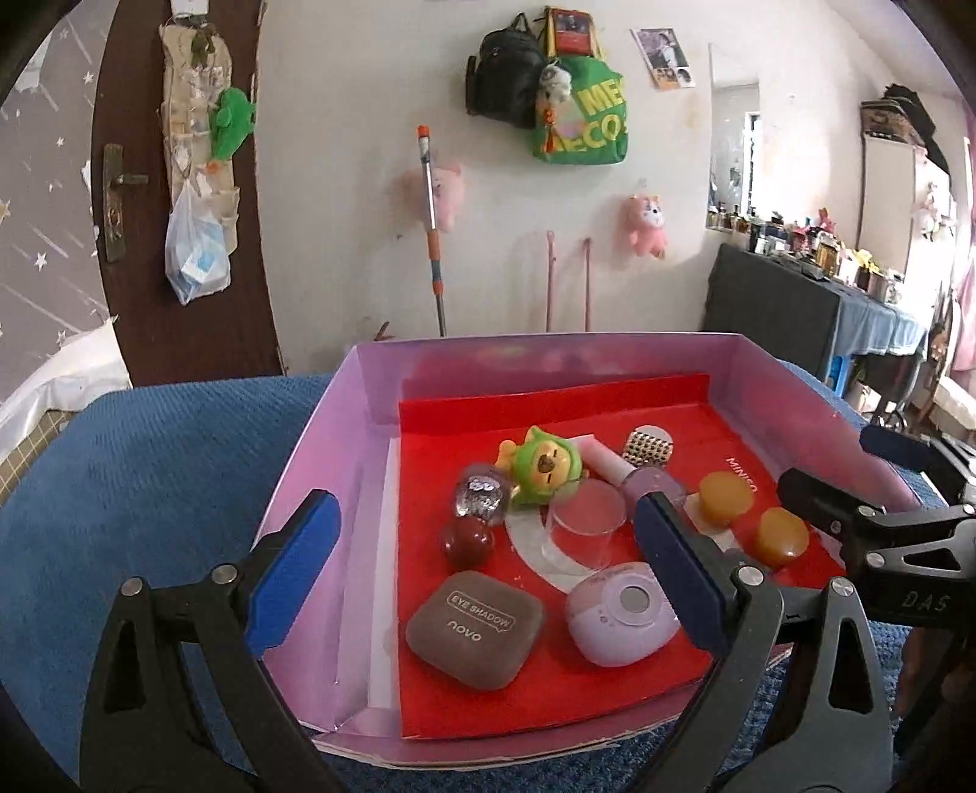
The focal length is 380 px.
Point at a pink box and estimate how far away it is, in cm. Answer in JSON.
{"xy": [337, 642], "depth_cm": 13.1}
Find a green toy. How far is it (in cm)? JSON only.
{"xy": [547, 461], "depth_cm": 19.8}
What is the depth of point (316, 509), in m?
0.10
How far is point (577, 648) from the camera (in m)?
0.13
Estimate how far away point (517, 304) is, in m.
1.36
